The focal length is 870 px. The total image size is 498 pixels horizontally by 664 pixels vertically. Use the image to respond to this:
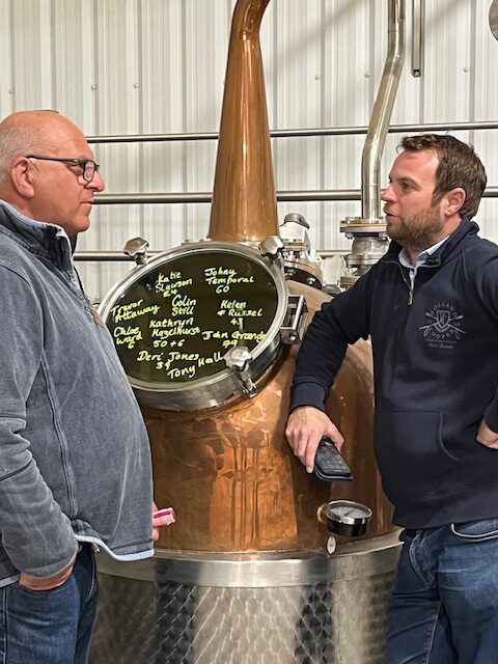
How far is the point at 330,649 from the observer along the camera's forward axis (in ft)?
5.92

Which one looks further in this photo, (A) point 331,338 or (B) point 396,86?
(B) point 396,86

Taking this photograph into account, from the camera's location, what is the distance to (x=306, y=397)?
1760 millimetres

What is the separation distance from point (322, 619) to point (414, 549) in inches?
11.2

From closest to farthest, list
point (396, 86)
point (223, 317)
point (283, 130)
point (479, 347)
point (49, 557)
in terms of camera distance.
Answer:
1. point (49, 557)
2. point (479, 347)
3. point (223, 317)
4. point (396, 86)
5. point (283, 130)

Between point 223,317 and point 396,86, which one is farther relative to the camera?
point 396,86

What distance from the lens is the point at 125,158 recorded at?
3.44m

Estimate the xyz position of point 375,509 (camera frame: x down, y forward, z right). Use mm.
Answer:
(386, 1889, 273)

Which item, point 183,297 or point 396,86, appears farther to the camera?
point 396,86

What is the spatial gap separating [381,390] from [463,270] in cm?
28

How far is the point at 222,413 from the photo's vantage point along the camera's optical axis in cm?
179

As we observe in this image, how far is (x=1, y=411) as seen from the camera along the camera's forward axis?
117 cm

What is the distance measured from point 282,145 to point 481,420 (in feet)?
6.27

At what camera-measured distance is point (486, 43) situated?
304cm

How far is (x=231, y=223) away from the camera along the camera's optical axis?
220cm

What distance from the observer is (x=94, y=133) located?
344cm

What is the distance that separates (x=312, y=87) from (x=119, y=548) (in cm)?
227

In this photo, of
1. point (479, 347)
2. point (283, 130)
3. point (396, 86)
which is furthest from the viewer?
point (283, 130)

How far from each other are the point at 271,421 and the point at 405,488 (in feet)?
1.04

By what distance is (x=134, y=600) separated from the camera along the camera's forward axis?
1.82m

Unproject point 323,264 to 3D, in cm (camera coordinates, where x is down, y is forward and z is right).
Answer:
(-19, 244, 21)

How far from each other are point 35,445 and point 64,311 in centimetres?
20

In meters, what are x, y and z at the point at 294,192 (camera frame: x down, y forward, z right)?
(-0.49, 3.09, 0.16)
